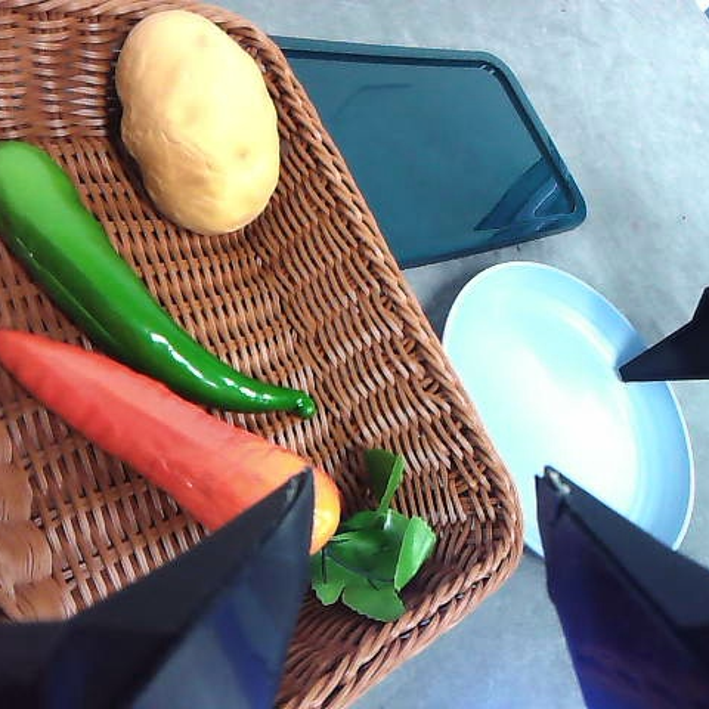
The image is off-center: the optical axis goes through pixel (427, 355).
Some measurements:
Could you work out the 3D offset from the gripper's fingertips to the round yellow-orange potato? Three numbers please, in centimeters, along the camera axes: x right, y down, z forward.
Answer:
(-9.5, -12.7, 15.4)
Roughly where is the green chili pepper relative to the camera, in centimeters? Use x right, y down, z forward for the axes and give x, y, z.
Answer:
(-15.0, -5.7, 25.7)
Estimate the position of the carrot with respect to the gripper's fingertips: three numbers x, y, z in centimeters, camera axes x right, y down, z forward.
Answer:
(-7.7, 1.2, 12.1)
